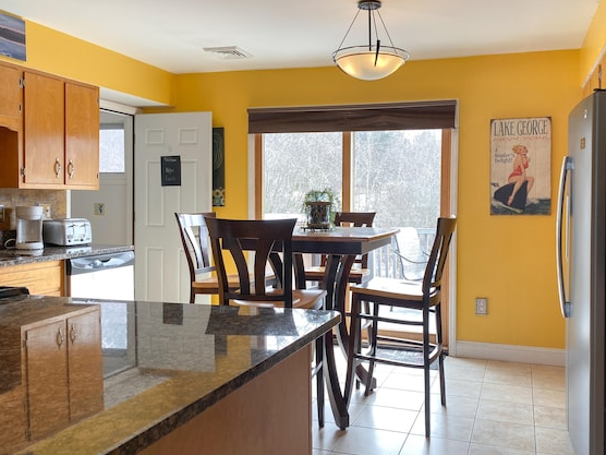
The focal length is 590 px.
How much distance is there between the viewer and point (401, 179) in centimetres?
501

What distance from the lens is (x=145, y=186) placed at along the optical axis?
216 inches

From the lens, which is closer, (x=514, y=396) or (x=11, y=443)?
(x=11, y=443)

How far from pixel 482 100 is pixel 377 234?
6.92ft

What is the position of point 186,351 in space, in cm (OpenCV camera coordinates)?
(-21, 22, 106)

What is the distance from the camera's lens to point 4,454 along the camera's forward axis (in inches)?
25.2

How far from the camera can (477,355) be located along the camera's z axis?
4708mm

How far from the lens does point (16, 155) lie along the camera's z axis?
3.83 m

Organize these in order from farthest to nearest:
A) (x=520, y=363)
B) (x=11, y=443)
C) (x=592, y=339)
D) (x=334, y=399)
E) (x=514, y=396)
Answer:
(x=520, y=363)
(x=514, y=396)
(x=334, y=399)
(x=592, y=339)
(x=11, y=443)

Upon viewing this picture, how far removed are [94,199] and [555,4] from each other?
172 inches

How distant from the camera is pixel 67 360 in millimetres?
985

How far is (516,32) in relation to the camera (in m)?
4.06

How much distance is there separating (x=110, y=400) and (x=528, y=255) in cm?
428

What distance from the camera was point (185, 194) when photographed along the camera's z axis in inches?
211

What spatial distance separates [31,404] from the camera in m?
0.78

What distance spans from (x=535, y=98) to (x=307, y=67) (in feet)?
6.19

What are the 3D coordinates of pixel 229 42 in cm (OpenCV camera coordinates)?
(-55, -138, 446)

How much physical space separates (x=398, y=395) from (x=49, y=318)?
2.78 meters

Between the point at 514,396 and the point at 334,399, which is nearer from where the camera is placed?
the point at 334,399

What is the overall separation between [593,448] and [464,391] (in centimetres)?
150

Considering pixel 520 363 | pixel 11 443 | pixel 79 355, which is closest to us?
pixel 11 443

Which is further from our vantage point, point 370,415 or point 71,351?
point 370,415

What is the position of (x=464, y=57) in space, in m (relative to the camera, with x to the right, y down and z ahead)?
(1.29, -1.35, 4.70)
